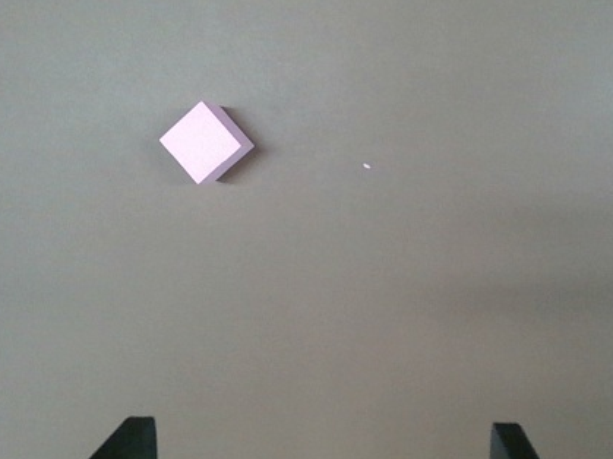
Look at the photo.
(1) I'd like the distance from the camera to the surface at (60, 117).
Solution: 66.4 centimetres
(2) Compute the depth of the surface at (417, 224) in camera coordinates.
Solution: 62.6 centimetres
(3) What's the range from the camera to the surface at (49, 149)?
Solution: 67.1 centimetres
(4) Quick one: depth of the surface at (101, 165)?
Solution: 66.5 centimetres
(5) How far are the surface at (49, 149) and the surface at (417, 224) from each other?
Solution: 42.6 centimetres
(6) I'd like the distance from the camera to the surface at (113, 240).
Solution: 67.7 centimetres
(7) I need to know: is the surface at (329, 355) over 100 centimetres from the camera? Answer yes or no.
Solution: no
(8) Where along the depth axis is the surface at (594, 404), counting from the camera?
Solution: 62.8 centimetres
